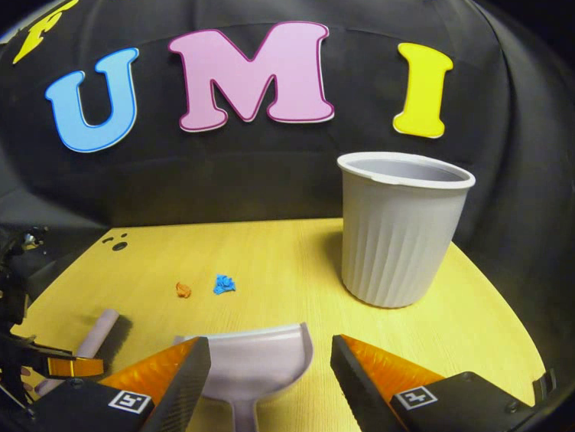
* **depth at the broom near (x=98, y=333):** 23.8 cm
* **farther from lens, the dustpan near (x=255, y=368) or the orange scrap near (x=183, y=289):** the orange scrap
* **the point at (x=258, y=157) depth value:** 61.3 cm
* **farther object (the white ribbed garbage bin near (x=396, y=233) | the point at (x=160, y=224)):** the point at (x=160, y=224)
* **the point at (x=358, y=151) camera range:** 61.7 cm
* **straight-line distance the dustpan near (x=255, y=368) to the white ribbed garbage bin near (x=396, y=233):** 28.8 cm
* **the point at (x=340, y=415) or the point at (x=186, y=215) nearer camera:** the point at (x=340, y=415)
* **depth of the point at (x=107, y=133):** 50.1 cm
